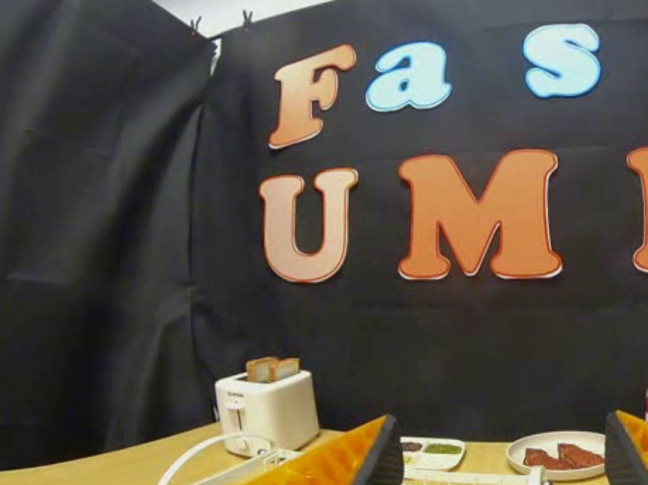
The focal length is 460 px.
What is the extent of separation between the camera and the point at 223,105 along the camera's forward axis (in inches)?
52.01

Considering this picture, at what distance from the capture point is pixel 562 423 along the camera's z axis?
0.740m

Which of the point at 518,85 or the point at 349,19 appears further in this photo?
the point at 349,19

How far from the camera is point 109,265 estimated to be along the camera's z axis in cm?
104.3

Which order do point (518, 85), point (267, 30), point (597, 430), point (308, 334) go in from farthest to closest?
point (267, 30) > point (308, 334) > point (518, 85) > point (597, 430)

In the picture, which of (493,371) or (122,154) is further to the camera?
(122,154)

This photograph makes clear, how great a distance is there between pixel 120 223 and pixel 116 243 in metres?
0.057

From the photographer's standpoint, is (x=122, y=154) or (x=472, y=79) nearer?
(x=472, y=79)

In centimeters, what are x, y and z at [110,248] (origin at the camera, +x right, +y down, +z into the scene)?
(-53.9, 2.0, 105.5)

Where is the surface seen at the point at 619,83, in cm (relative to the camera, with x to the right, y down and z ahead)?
(59.5, -39.8, 77.6)

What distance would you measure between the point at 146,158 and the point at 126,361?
22.86 inches

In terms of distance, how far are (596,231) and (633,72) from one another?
16.83 inches

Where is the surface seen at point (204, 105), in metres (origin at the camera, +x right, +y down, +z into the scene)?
(-0.407, -0.471, 1.372)

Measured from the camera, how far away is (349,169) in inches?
41.68

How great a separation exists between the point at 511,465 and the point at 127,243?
999 mm

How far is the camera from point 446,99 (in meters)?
0.970

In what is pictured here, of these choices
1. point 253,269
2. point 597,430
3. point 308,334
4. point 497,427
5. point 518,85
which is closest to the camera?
point 597,430

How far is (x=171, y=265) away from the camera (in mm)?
1191

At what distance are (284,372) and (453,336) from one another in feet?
1.133

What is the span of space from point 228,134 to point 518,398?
42.00 inches

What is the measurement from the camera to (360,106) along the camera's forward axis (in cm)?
107.9

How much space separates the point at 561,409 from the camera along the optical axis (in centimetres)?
74.6

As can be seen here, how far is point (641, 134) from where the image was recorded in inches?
29.14
